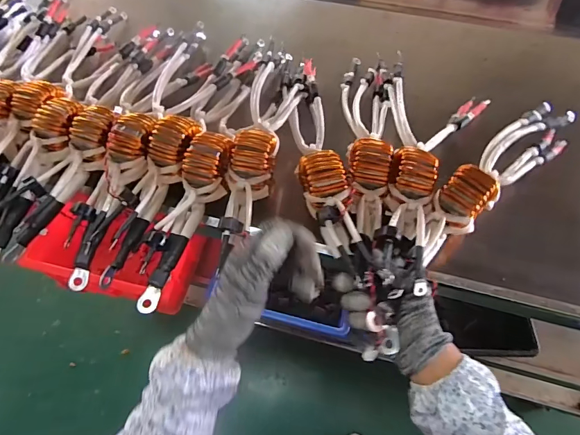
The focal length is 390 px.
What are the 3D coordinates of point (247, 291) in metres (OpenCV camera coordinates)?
(-0.036, 0.063, 0.328)

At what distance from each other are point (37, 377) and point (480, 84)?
5.351ft

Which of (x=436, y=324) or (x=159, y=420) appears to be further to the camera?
(x=436, y=324)

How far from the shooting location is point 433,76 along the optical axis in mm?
663

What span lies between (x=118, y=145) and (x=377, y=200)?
0.332 m

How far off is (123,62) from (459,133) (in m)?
0.533

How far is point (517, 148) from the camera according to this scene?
1.843 ft

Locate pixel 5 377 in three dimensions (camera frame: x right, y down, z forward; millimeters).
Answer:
(-1018, 570, 1394)

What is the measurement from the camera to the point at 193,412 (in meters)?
0.344

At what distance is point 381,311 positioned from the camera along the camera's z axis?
15.86 inches

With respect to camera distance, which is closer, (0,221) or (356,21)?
(0,221)

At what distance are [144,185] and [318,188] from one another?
0.220 m

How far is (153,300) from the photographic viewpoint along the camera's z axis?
1.440 feet

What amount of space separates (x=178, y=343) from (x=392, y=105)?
0.427 metres

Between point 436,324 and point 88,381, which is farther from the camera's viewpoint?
point 88,381

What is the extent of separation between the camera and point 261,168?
479 mm

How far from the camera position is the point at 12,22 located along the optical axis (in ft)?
2.246

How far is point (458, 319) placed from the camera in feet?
2.841

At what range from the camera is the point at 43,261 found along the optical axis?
0.856 meters

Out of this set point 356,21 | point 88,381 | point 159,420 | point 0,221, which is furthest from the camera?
point 88,381

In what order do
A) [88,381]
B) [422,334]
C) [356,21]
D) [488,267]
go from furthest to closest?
1. [88,381]
2. [356,21]
3. [488,267]
4. [422,334]

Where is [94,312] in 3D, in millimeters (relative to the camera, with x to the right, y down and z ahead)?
(-707, 344, 1407)

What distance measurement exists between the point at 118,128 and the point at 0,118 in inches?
7.49
